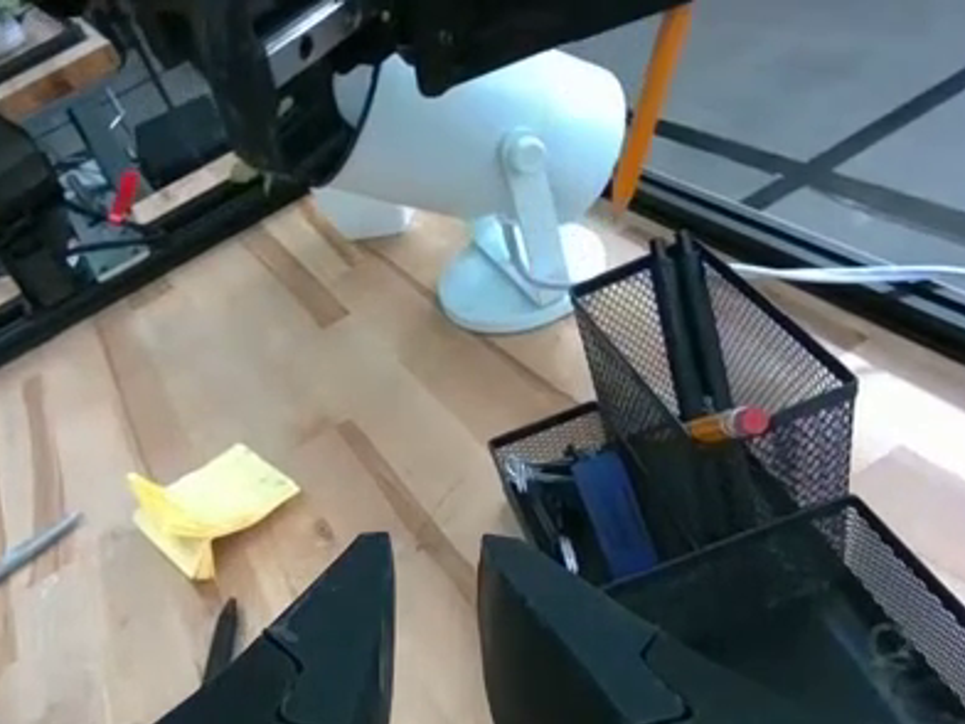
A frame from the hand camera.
Q1. what in-plane offset gets the end effector aligned with the organizer located at 806,602 in the wrist cam view
In cm, please. Tell me briefly.
A1. 14.3 cm to the right and 9.9 cm down should do it.

Q2. Would the organizer located at 806,602 remain out ahead of the end effector after it moves 7 cm forward? (Y/N)
A2. Y.

